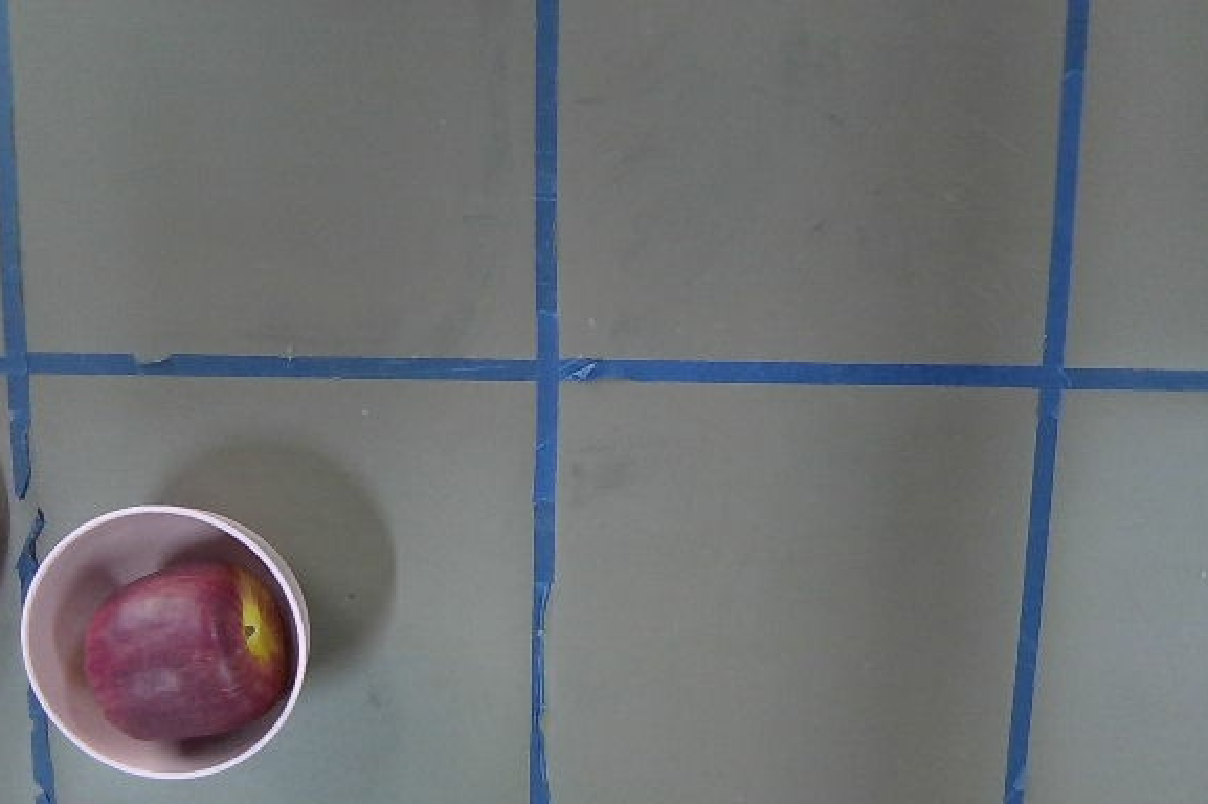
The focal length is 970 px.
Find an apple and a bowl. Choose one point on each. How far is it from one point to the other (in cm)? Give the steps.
Apple: pixel (172, 648), depth ≈ 39.0 cm
Bowl: pixel (55, 715), depth ≈ 41.1 cm
Offset across the image ≈ 6.7 cm
Depth offset = 41.1 − 39.0 = 2.1 cm
Straight-line distance = √(offset across the image² + depth offset²) = √(6.7² + 2.1²) = 7.0 cm
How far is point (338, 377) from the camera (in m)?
0.44
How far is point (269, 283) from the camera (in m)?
0.44
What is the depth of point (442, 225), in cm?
43.5
